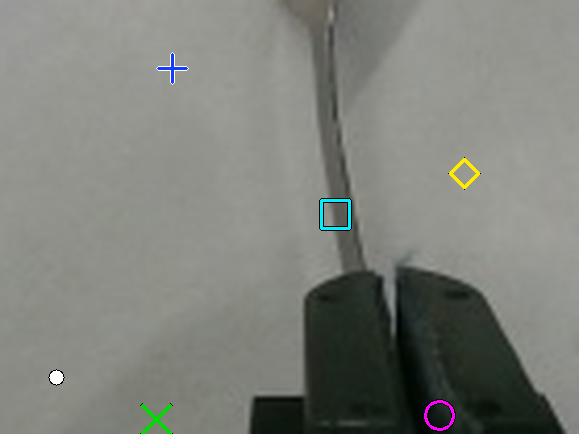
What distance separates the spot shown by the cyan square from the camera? 12.8 cm
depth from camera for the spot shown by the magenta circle 7.6 cm
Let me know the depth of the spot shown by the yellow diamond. 12.9 cm
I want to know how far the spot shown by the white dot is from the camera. 12.2 cm
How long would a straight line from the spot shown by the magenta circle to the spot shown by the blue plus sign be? 7.7 cm
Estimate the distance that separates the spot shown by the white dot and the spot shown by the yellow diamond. 6.4 cm
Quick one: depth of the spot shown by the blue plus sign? 13.6 cm
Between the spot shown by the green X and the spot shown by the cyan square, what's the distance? 3.7 cm
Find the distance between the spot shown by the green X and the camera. 12.0 cm
